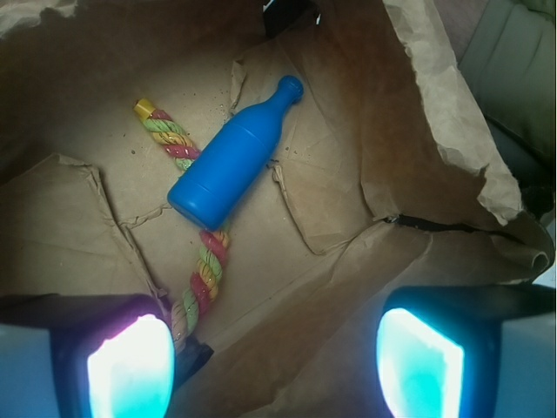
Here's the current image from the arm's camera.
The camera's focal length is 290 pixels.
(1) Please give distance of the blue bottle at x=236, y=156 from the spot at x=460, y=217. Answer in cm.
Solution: ~10.7 centimeters
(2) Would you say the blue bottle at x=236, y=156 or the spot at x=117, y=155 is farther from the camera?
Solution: the spot at x=117, y=155
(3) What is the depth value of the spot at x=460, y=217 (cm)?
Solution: ~12.2 centimeters
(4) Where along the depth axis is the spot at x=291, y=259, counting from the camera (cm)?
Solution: ~19.1 centimeters
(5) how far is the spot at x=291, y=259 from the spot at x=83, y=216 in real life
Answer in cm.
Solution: ~12.9 centimeters
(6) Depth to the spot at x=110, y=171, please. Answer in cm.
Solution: ~16.5 centimeters
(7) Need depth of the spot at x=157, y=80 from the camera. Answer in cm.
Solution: ~16.5 centimeters
